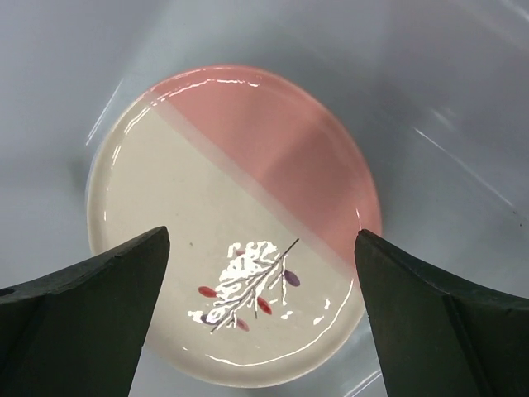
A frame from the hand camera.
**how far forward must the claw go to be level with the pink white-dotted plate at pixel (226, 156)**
Looks like 7.1 cm.

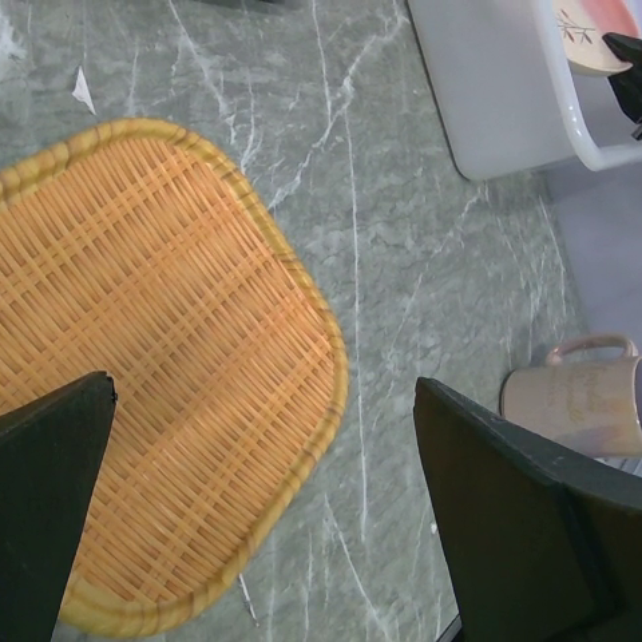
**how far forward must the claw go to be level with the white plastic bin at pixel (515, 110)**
Looks like 35.5 cm.

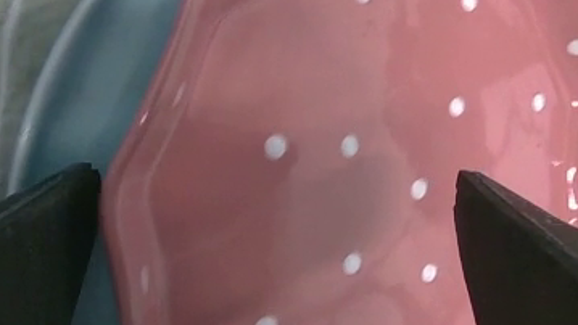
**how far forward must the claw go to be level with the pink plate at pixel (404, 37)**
Looks like 5.7 cm.

